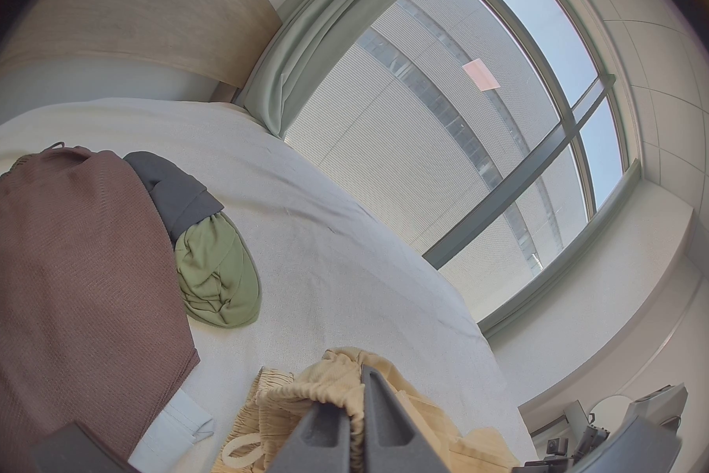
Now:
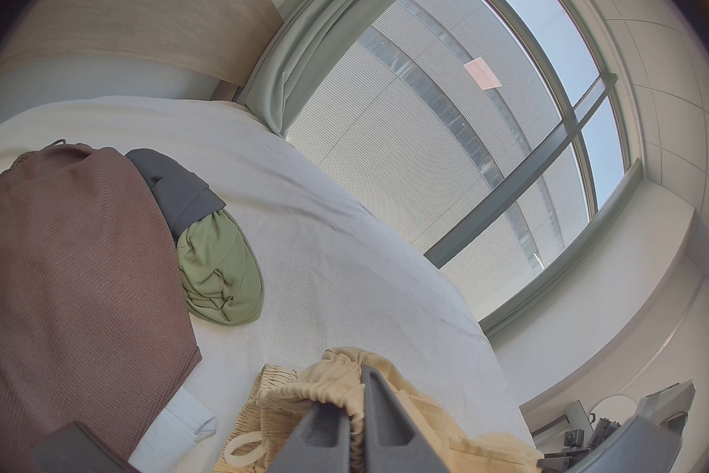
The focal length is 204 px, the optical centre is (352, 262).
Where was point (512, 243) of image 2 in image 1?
[511, 244]
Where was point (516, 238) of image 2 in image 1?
[514, 239]
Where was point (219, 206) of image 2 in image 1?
[217, 209]
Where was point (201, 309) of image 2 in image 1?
[199, 312]
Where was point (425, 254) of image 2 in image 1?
[423, 255]
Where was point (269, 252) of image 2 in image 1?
[267, 255]
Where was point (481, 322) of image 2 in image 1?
[480, 324]
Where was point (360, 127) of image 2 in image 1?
[358, 128]
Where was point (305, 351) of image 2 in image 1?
[303, 353]
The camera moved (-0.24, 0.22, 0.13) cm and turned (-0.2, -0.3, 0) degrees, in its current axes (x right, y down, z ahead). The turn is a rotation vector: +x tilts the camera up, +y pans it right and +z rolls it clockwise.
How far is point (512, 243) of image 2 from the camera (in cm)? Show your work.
Same point in image 1: (511, 244)
Lens distortion: too large to triangulate
Depth ≈ 140.0 cm
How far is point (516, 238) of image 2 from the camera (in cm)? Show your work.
Same point in image 1: (514, 239)
Lens distortion: too large to triangulate
Depth ≈ 137.7 cm
